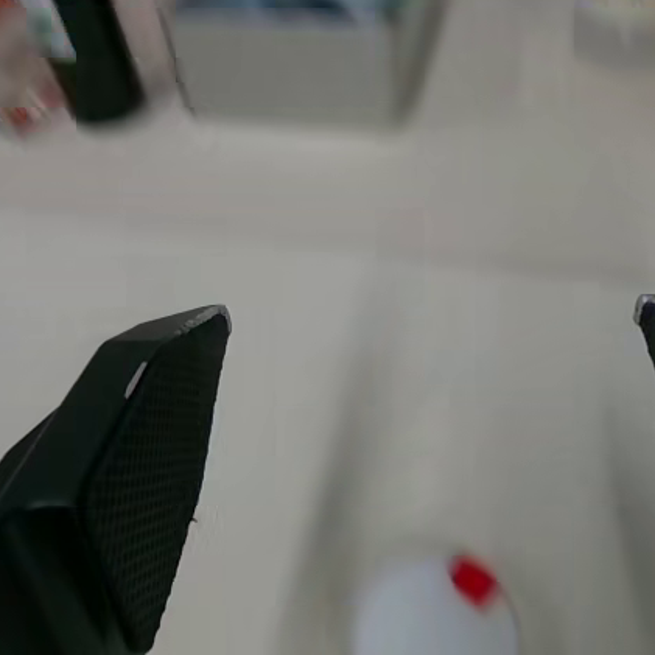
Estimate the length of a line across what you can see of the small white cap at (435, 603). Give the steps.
True size: about 3.4 cm
Opposite edges: (355, 603), (509, 603)
Size in the image = 509 - 355 = 154 px
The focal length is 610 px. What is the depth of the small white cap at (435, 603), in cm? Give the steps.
Distance from the camera = focal length * true size / size in the image = 610 * 3.4 / 154 = 13.5 cm
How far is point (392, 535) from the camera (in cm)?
15.5
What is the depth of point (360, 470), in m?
0.17
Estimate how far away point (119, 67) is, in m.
0.29
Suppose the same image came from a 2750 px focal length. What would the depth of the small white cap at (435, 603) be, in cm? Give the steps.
Distance from the camera = focal length * true size / size in the image = 2750 * 3.4 / 154 = 60.7 cm
